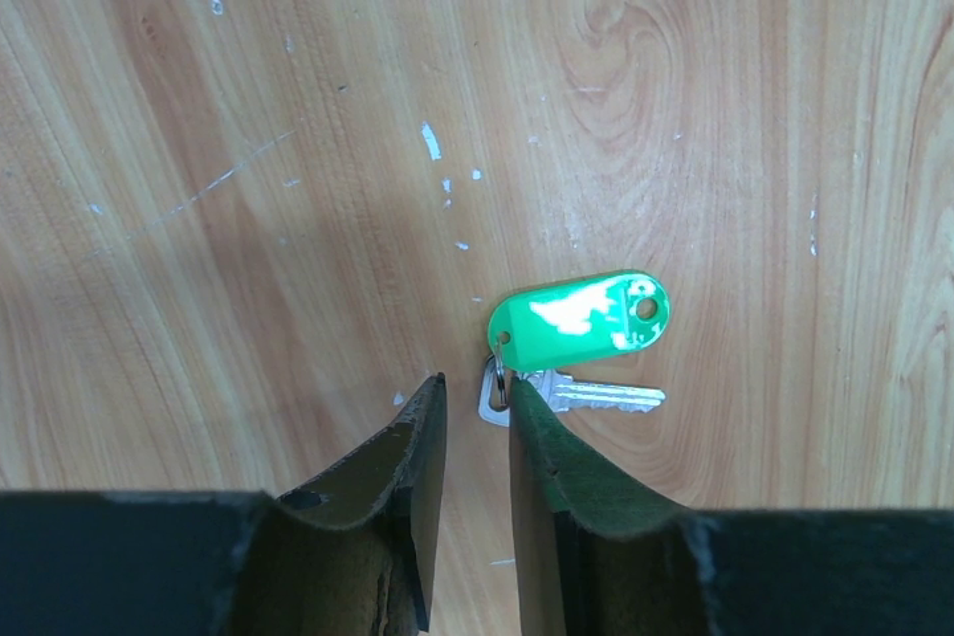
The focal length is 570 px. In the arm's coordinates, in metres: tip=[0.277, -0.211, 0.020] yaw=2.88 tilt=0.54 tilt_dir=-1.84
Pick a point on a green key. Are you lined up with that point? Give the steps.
Green key: pixel (569, 323)
Spot straight below the gripper: (477, 371)
Gap right in the picture ≈ 0.024 m
Gap up in the picture ≈ 0.016 m
Picture right, in the arm's axes = (cos(yaw), sin(yaw)) = (cos(2.88), sin(2.88)) = (-0.966, 0.259)
Picture up, in the arm's axes = (-sin(yaw), cos(yaw)) = (-0.259, -0.966)
Move = gap right × picture right + gap up × picture up = 0.024 × (-0.966, 0.259) + 0.016 × (-0.259, -0.966) = (-0.027, -0.009) m
New position = tip + move = (0.277, -0.211) + (-0.027, -0.009) = (0.250, -0.220) m
Length of the move = √((-0.027)² + (-0.009)²) = 0.028 m
Lined up (within 0.02 m)? 0.028 ≥ 0.02, so no
